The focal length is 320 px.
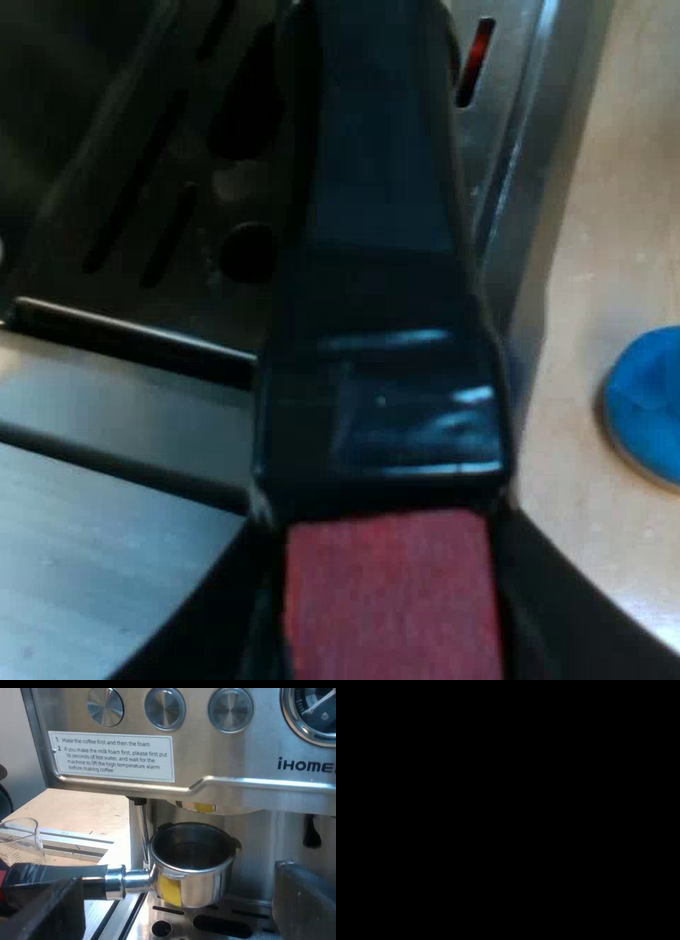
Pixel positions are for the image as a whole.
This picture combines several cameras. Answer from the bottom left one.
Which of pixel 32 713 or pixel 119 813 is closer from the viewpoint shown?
pixel 32 713

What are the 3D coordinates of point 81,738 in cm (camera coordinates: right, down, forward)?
(-4.8, -4.3, 17.1)

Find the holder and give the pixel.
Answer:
(203, 869)

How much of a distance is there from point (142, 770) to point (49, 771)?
5.8 cm

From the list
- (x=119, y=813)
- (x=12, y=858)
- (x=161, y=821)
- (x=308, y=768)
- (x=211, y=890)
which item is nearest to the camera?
(x=308, y=768)

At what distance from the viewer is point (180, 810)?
30.8 centimetres

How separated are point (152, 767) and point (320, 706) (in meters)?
0.08

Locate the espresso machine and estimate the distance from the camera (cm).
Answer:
(252, 796), 16.1 cm

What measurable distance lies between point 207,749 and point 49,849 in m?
0.42

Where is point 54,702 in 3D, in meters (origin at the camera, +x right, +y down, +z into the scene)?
(-0.060, -0.060, 0.165)

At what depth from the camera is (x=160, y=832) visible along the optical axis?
236 millimetres

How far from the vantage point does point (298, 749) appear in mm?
144

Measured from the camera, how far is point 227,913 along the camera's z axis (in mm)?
325

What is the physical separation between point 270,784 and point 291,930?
0.08 metres

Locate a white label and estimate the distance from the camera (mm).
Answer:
(112, 756), 171 mm

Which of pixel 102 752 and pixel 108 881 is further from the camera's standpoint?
pixel 108 881

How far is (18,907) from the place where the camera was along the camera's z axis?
228 millimetres

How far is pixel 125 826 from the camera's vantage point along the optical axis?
583 millimetres

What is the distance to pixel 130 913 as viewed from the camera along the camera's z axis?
13.06 inches

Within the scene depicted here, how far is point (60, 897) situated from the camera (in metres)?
0.09
